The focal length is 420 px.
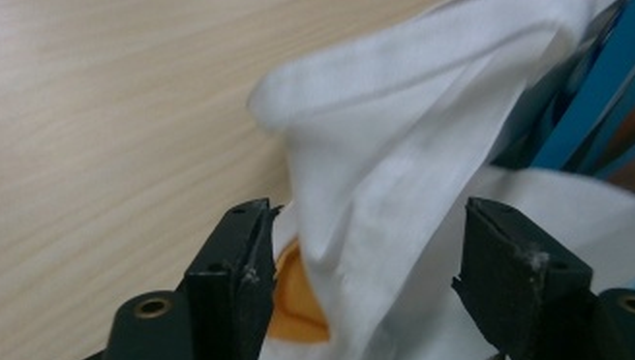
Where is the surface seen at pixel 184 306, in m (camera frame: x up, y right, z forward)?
(-0.021, -0.021, 0.068)

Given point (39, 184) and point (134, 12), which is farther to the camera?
point (134, 12)

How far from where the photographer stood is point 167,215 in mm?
213

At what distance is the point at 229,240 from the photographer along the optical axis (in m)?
0.082

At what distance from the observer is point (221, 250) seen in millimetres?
78

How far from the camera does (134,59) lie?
11.55 inches

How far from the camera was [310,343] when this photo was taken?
169mm

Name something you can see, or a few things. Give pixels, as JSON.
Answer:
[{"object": "tote bag", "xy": [392, 208]}]

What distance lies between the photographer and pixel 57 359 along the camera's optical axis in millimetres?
165

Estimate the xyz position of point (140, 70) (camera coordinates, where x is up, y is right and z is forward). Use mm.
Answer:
(72, -116, 286)

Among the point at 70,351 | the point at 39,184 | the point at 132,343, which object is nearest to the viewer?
the point at 132,343

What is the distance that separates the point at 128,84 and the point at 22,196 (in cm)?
9.6

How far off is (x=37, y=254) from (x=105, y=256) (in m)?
0.030

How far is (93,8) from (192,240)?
228 mm

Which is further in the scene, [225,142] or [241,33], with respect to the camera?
[241,33]

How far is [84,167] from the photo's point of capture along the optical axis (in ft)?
0.754

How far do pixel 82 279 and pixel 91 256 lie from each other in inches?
0.47

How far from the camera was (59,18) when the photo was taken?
318 mm
